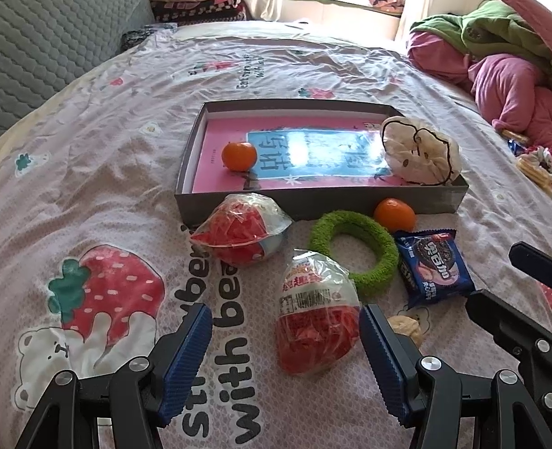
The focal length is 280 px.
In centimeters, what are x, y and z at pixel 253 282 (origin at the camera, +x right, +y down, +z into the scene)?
(-1.7, 4.3, 20.8)

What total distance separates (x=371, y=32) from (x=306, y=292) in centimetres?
322.9

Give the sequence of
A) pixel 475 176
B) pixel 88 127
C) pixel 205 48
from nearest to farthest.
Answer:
pixel 475 176 → pixel 88 127 → pixel 205 48

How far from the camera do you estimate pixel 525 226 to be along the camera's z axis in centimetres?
26.9

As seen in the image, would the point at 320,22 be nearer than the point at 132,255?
No

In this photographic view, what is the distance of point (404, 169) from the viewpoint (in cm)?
28.1

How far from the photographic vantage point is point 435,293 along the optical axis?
183mm

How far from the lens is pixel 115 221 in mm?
245

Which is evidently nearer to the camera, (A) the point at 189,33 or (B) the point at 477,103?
(B) the point at 477,103

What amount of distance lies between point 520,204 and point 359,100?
360mm

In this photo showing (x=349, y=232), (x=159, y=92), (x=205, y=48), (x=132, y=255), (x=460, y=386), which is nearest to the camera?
(x=460, y=386)

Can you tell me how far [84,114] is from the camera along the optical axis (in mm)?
414

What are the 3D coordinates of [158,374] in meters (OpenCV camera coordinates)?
(-0.036, 0.045, 0.070)

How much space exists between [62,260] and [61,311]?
0.05m

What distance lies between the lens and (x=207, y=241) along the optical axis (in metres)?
0.19

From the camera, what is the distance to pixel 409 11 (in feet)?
6.64

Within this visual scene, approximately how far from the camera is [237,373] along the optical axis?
160 millimetres

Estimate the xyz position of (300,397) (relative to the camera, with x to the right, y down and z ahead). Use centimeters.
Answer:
(1.5, 10.8, 15.0)

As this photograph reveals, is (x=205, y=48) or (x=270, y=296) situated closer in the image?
(x=270, y=296)

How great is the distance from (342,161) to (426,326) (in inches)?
8.35

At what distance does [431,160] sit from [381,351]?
10.11 inches

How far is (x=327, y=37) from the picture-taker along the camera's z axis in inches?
41.83

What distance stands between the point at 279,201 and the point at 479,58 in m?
0.96
